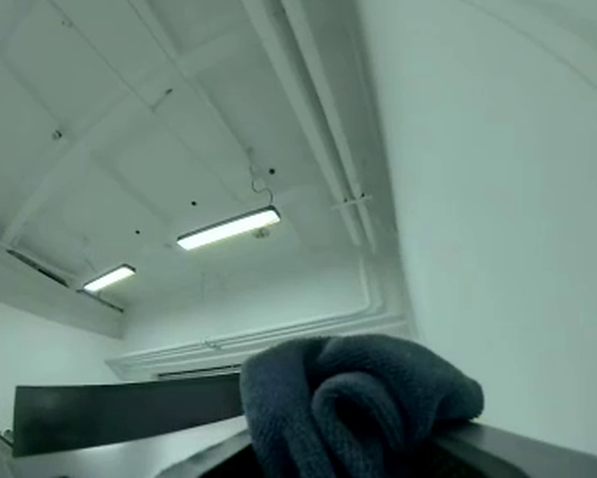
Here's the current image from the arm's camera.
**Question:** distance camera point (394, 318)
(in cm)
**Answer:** 290.4 centimetres

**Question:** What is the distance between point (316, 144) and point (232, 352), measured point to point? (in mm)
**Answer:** 3212 millimetres

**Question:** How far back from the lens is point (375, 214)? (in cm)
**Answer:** 292.6 centimetres

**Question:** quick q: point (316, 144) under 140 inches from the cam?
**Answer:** yep

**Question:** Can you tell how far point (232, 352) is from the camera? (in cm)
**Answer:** 372.4 centimetres

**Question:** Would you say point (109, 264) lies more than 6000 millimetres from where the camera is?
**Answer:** nope

